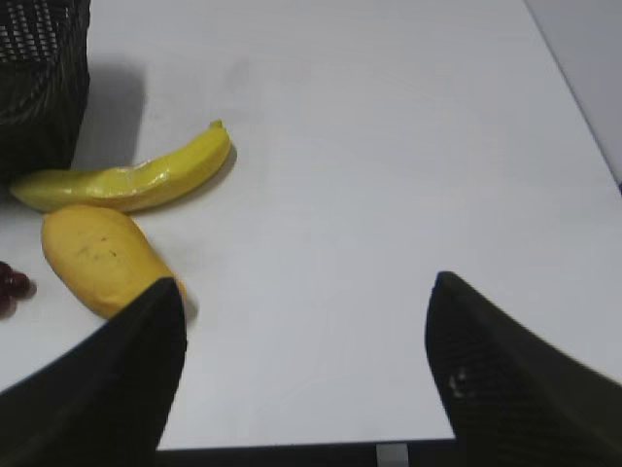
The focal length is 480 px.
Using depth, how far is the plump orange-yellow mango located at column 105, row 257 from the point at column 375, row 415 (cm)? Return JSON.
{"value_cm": 20.8}
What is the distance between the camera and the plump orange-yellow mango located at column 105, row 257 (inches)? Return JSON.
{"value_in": 12.6}
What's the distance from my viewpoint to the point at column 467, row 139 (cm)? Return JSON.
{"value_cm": 45.3}
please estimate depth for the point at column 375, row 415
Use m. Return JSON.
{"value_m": 0.317}
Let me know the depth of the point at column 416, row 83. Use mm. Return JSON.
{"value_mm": 496}
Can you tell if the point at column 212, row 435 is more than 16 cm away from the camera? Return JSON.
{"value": true}
